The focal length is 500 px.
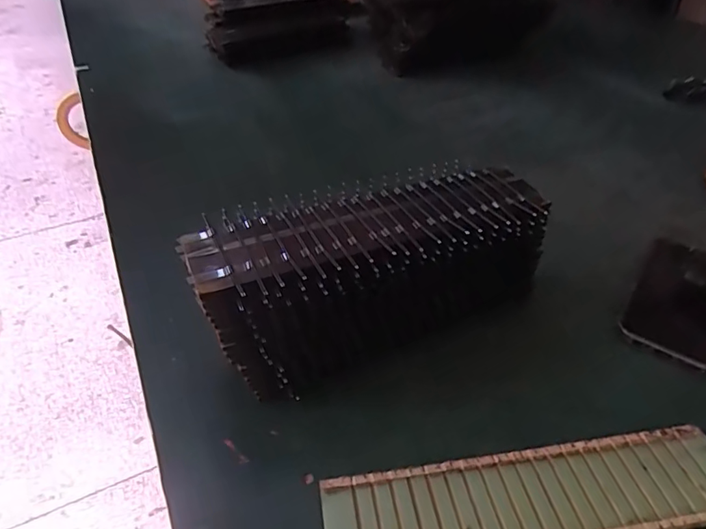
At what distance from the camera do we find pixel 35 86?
7.599 feet

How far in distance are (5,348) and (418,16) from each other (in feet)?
4.167

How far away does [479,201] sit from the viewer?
0.386 m

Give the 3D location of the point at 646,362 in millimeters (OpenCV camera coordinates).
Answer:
(235, 79, 400)

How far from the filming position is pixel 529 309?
419 millimetres

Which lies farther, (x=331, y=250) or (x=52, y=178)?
(x=52, y=178)

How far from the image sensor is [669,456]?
338 millimetres

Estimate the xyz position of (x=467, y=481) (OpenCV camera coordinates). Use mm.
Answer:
(74, 140, 324)

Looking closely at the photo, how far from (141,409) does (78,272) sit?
1.709ft

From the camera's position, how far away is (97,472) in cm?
107.7

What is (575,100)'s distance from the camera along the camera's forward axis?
77.6cm

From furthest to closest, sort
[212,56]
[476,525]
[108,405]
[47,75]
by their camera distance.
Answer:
[47,75] → [108,405] → [212,56] → [476,525]

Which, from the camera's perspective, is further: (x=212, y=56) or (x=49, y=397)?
(x=49, y=397)

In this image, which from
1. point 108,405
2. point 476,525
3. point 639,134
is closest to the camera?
point 476,525

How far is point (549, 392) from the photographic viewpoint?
0.372m

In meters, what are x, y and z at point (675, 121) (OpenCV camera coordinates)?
(0.480, -0.213, 0.742)

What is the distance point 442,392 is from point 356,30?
0.898 metres

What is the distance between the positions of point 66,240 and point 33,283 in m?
0.187

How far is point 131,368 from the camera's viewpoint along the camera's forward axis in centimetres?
128.8

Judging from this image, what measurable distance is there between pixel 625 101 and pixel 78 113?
0.926 meters

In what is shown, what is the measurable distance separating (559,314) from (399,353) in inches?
5.73

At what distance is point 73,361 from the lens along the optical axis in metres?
1.287

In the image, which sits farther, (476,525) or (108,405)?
(108,405)
